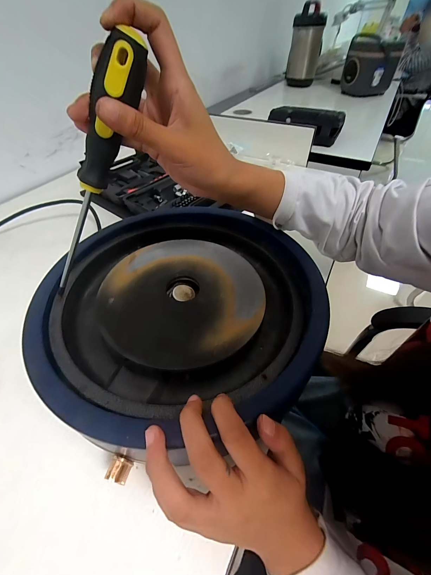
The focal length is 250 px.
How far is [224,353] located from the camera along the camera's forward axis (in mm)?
235

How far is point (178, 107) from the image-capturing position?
17.9 cm

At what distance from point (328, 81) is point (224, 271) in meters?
1.734

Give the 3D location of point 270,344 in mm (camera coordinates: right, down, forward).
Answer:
(59, 60, 265)

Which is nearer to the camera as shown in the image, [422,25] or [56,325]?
[56,325]

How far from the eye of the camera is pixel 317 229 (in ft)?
1.028

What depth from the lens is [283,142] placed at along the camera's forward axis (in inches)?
25.29

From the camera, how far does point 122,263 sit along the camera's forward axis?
306 millimetres

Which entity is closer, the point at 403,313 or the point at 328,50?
the point at 403,313

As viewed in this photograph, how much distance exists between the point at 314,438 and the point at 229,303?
0.879 feet

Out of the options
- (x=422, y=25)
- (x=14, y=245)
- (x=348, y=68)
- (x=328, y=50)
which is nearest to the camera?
(x=14, y=245)

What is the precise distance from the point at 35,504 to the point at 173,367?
0.541 ft

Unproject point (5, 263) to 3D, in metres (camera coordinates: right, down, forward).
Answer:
(-0.366, -0.042, 0.440)

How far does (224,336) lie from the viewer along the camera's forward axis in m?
0.245

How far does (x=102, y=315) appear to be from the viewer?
25.8cm

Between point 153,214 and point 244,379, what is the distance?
0.253m

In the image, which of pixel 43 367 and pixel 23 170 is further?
pixel 23 170

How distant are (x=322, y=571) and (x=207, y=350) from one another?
0.172 metres

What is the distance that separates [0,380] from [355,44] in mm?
1597

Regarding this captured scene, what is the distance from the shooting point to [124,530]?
0.697 feet

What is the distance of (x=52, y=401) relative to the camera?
192 millimetres

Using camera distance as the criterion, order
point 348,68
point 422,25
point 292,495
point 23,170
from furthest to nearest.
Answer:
point 422,25
point 348,68
point 23,170
point 292,495

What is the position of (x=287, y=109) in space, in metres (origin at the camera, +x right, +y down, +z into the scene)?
(0.218, -0.536, 0.739)
